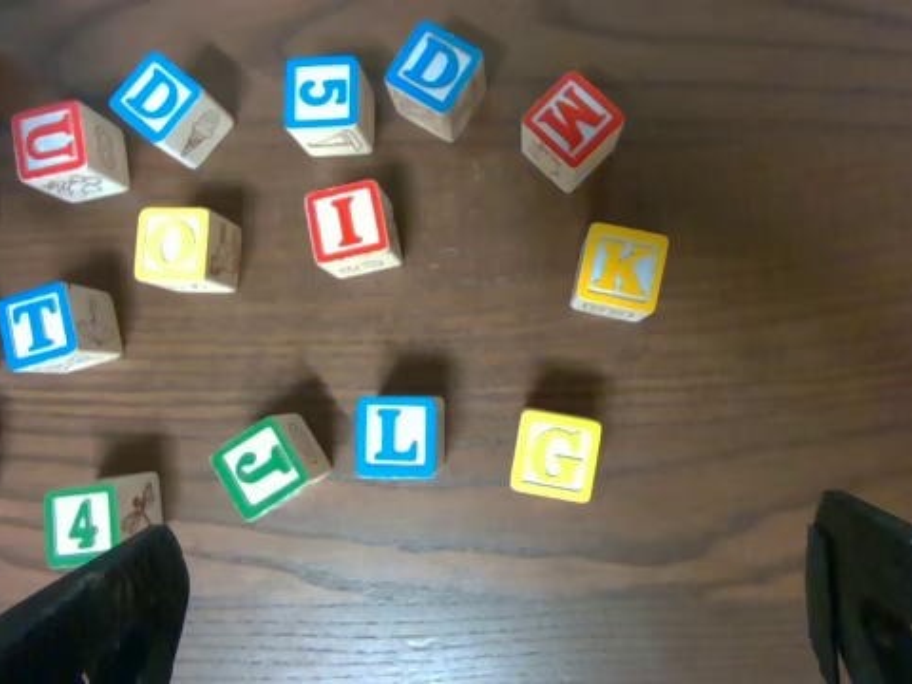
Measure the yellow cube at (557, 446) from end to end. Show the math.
Real size ≈ 3.0 cm
Edge pixels: (549, 496), (563, 415)
Size in pixels = √((563 − 549)² + (496 − 415)²) = 82 px
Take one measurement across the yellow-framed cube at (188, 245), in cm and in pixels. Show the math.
Real size ≈ 3.4 cm
Edge pixels: (188, 208), (188, 291)
Size in pixels = 291 − 208 = 83 px
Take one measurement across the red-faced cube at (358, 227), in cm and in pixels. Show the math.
Real size ≈ 3.2 cm
Edge pixels: (312, 239), (391, 220)
Size in pixels = √((391 − 312)² + (239 − 220)²) = 81 px
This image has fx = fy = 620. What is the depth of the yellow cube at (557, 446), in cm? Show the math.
Distance = focal length × real size ÷ size in pixels = 620 × 3.0 ÷ 82 = 22.7 cm
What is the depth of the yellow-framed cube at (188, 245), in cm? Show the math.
Distance = focal length × real size ÷ size in pixels = 620 × 3.4 ÷ 83 = 25.4 cm
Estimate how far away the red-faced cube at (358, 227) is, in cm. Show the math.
Distance = focal length × real size ÷ size in pixels = 620 × 3.2 ÷ 81 = 24.5 cm
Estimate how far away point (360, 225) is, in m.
0.241
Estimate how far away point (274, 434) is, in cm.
23.7
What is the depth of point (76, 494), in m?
0.240
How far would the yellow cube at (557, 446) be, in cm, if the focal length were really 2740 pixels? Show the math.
Distance = focal length × real size ÷ size in pixels = 2740 × 3.0 ÷ 82 = 100.2 cm
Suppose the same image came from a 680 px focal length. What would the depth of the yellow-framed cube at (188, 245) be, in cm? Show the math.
Distance = focal length × real size ÷ size in pixels = 680 × 3.4 ÷ 83 = 27.9 cm
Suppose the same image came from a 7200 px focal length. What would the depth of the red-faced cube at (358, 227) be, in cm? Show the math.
Distance = focal length × real size ÷ size in pixels = 7200 × 3.2 ÷ 81 = 284.4 cm
